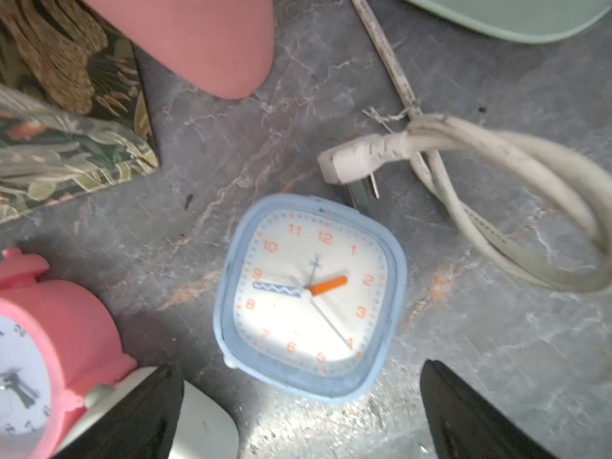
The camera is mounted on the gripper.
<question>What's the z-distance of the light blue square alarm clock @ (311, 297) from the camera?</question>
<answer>~0.137 m</answer>
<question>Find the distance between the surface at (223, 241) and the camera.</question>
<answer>~0.171 m</answer>
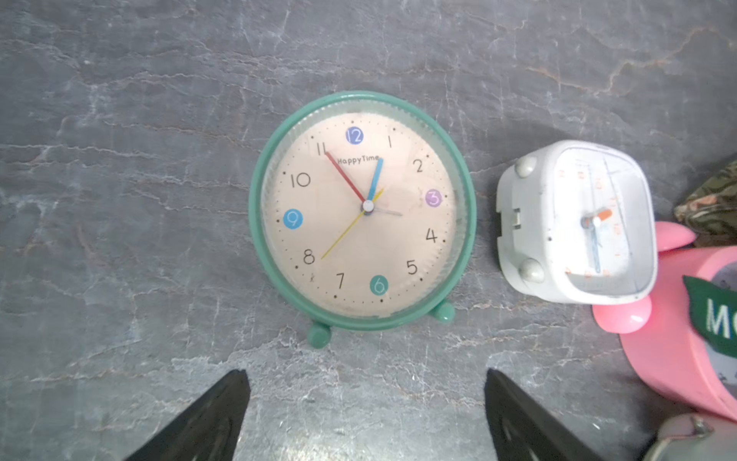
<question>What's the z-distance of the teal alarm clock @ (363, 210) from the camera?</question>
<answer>~0.144 m</answer>
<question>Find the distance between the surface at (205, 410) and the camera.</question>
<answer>~0.072 m</answer>
